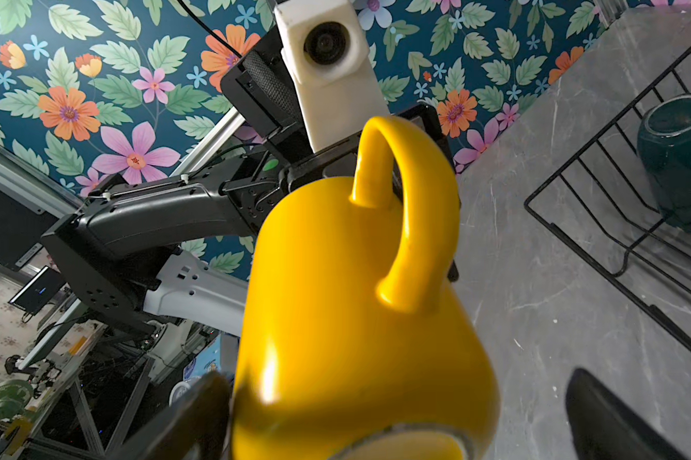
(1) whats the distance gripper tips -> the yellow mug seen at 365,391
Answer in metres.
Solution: About 0.019 m
